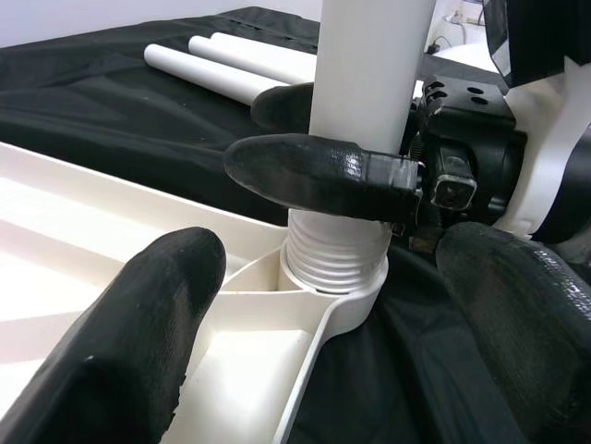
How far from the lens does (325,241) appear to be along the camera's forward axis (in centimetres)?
16.0

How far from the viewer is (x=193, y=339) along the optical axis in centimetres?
8.1

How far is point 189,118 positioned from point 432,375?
291 mm

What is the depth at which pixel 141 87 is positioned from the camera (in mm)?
391

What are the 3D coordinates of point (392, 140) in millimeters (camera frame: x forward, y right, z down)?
(126, 31, -27)

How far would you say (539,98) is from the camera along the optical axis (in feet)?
0.365

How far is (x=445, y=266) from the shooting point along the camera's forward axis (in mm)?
97

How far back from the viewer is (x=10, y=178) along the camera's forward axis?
0.259m

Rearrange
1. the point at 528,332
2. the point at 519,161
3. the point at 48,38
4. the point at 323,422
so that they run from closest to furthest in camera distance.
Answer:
the point at 528,332 < the point at 519,161 < the point at 323,422 < the point at 48,38

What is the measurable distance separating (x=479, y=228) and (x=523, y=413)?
40 millimetres

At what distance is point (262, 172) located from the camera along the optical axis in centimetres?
11.9

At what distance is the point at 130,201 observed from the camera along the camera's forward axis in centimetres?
23.7

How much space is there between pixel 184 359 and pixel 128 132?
0.319 metres

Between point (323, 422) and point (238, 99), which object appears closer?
point (323, 422)

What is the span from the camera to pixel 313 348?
0.164m

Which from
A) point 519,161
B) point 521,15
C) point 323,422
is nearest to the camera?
point 521,15

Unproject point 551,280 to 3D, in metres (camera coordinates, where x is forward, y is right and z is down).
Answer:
(0.065, 0.044, 0.011)

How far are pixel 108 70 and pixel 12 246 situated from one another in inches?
11.55

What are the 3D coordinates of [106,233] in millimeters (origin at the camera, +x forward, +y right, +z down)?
(230, -119, 8)

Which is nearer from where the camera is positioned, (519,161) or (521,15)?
(521,15)

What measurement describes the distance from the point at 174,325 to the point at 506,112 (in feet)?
0.399

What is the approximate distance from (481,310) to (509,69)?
71 mm

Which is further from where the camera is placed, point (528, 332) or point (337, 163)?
point (337, 163)
